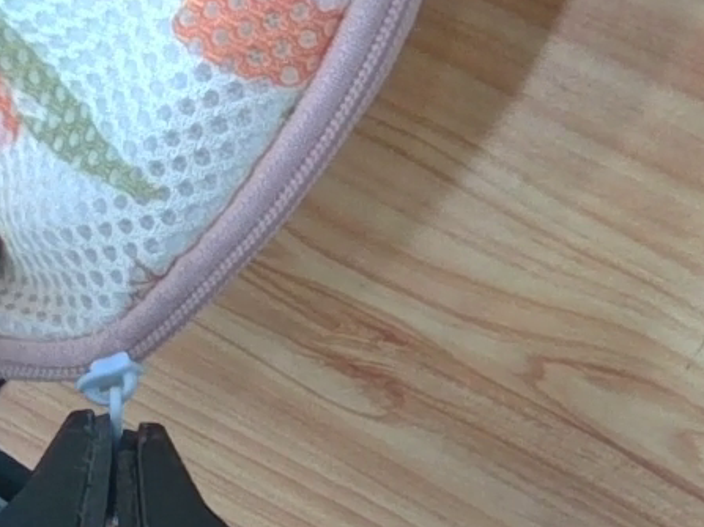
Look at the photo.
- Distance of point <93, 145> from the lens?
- ~13.8 centimetres.
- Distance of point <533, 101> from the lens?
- ~16.5 centimetres.
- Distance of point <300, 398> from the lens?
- ~18.8 centimetres.
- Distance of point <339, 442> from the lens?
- ~18.8 centimetres.
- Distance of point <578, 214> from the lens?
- ~16.6 centimetres.
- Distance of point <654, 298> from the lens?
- ~16.6 centimetres.
